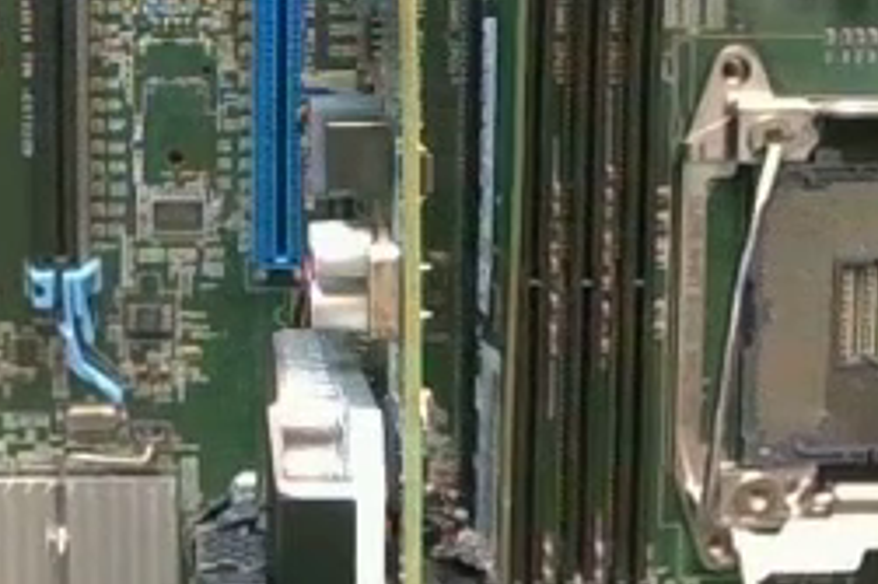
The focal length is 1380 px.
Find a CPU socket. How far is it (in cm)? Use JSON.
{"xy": [869, 312], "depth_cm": 26.8}
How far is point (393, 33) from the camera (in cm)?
26.0
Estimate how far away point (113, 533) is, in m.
0.266
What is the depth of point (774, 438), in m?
0.268
